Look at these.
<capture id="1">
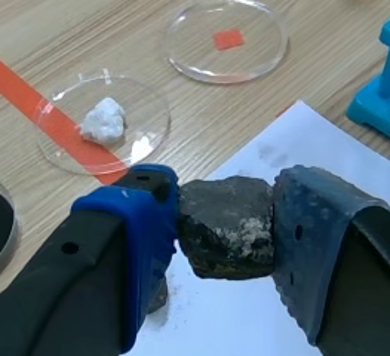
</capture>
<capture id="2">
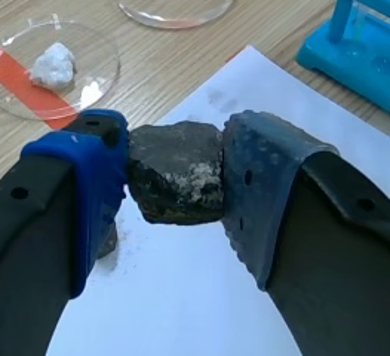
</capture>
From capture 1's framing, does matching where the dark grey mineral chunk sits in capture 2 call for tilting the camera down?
yes

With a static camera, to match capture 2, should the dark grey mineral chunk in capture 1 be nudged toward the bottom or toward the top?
toward the top

